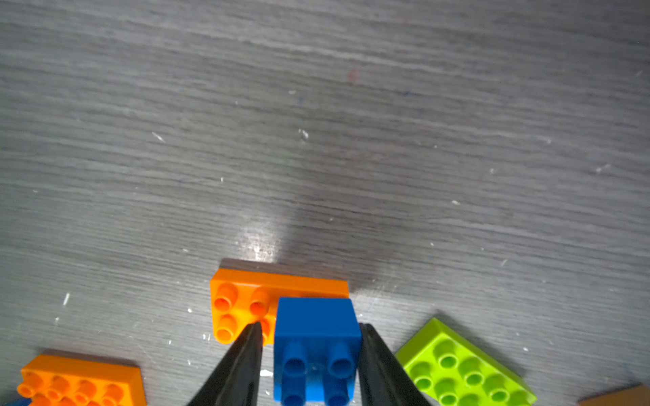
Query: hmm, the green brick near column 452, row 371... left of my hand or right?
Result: Right
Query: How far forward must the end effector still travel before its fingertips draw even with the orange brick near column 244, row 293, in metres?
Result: Approx. 0.013 metres
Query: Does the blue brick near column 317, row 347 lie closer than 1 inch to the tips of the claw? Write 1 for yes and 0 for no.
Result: 1
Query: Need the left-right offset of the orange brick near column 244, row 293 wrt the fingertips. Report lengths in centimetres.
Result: 3.3 centimetres to the left
